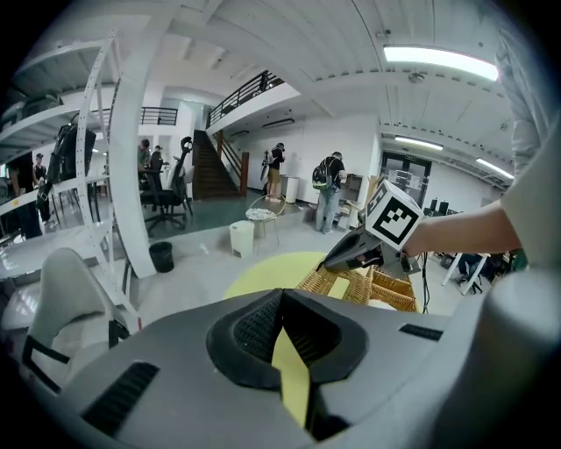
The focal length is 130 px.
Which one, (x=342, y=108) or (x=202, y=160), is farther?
(x=202, y=160)

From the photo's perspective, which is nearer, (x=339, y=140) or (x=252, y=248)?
(x=252, y=248)

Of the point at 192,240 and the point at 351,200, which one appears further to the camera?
the point at 351,200

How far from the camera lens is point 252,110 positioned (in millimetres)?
2779

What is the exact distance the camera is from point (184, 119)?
2177 millimetres

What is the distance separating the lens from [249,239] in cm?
158.7

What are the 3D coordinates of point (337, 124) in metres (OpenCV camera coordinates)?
(1.366, -2.426, 2.625)

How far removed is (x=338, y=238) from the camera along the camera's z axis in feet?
8.308

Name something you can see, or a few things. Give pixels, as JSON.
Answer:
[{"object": "lid", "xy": [337, 283]}]

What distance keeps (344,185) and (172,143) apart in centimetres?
580.8

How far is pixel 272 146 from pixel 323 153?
6.188 ft

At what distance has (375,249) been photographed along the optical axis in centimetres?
20.3

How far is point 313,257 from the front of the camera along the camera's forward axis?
53.0 centimetres

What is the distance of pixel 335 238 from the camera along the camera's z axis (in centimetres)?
253.5

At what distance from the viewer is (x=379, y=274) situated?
0.311 meters

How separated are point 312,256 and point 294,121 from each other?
364.8 cm

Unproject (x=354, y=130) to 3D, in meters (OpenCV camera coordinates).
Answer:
(1.688, -2.144, 2.425)

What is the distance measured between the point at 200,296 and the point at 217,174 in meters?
3.602
